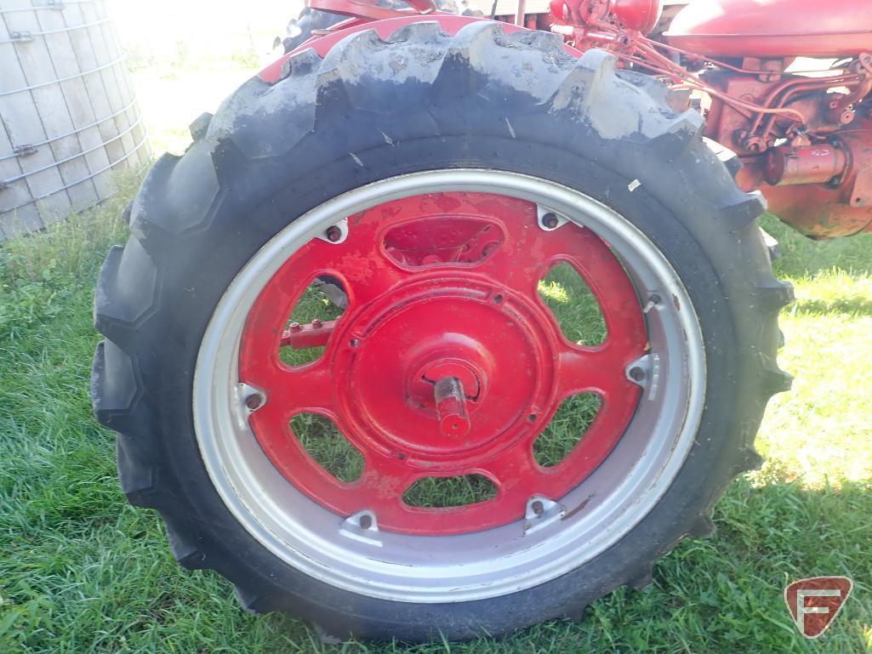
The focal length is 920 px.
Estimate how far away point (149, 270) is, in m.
1.561
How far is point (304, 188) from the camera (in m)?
1.525
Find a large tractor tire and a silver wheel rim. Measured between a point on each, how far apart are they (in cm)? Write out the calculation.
Large tractor tire: at (439, 336), depth ≈ 184.8 cm
Silver wheel rim: at (479, 549), depth ≈ 193.9 cm
Offset across the image ≈ 46.0 cm
Depth offset = 193.9 − 184.8 = 9.1 cm
Straight-line distance = √(offset across the image² + depth offset²) = √(46.0² + 9.1²) = 46.9 cm
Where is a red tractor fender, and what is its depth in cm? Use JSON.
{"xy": [383, 31], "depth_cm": 201.7}
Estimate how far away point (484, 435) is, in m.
1.941
